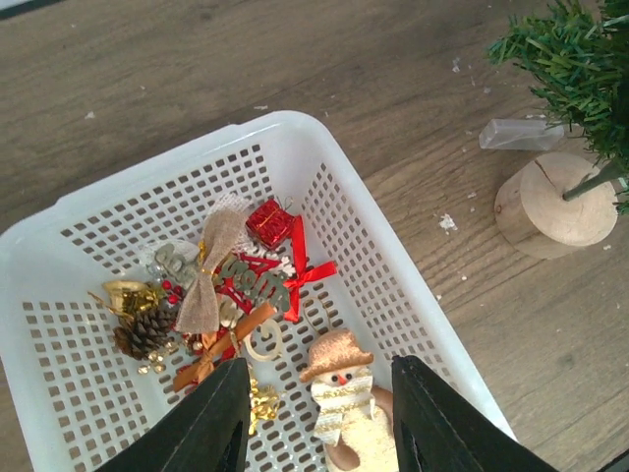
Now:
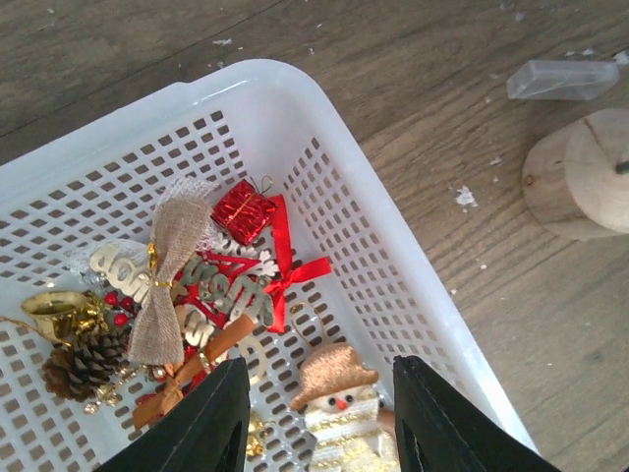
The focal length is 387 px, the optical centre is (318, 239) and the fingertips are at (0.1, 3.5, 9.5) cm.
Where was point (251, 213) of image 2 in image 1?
[276, 222]
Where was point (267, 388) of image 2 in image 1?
[282, 368]
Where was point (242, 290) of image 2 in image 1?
[266, 283]
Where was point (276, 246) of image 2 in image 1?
[294, 253]
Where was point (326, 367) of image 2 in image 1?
[330, 347]
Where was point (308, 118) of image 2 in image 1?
[320, 152]
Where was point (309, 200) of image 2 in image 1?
[320, 214]
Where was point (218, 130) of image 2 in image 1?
[256, 159]
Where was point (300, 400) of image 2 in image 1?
[308, 374]
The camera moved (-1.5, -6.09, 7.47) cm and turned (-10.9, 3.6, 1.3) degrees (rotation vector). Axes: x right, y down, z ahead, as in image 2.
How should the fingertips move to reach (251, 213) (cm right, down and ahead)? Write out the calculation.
Same point in image 1: (276, 222)
Lens distortion: small
With the camera's turn undone = (276, 222) rotated by (10.9, -3.6, -1.3) degrees = (248, 147)
Disparity in y = 147 − 213 = -66 px
Pixels from centre = 147 − 239 = -92 px
Depth = (focal length × move down − pixels from centre × move ahead) / disparity = (387 × (-6.09) − (-92) × 7.47) / (-66) = (-2356.83 − (-687.24)) / (-66) = -1669.59 / (-66) = 25.3 cm
Right of the camera = (x − centre x) × depth / focal length = (251 − 318) × 25.3 / 387 = -4.4 cm
Down from the camera = (y − centre y) × depth / focal length = (213 − 239) × 25.3 / 387 = -1.7 cm
From the fingertips = (right, down, depth) − fingertips = (-4.4, -1.7, 25.3) − (0.1, 3.5, 9.5) = (-4.5, -5.2, 15.8) cm
If I closed now, would that point be between the fingertips? no
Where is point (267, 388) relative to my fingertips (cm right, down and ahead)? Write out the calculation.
Same point in image 1: (282, 368)
Lens distortion: small
With the camera's turn undone = (282, 368) rotated by (10.9, -3.6, -1.3) degrees = (261, 292)
Disparity in y = 292 − 388 = -96 px
Pixels from centre = 292 − 239 = 53 px
Depth = (focal length × move down − pixels from centre × move ahead) / disparity = (387 × (-6.09) − 53 × 7.47) / (-96) = (-2356.83 − 395.91) / (-96) = -2752.74 / (-96) = 28.7 cm
Right of the camera = (x − centre x) × depth / focal length = (267 − 318) × 28.7 / 387 = -3.8 cm
Down from the camera = (y − centre y) × depth / focal length = (388 − 239) × 28.7 / 387 = 11.0 cm
From the fingertips = (right, down, depth) − fingertips = (-3.8, 11.0, 28.7) − (0.1, 3.5, 9.5) = (-3.9, 7.5, 19.2) cm
If I closed now, would that point be between the fingertips? no
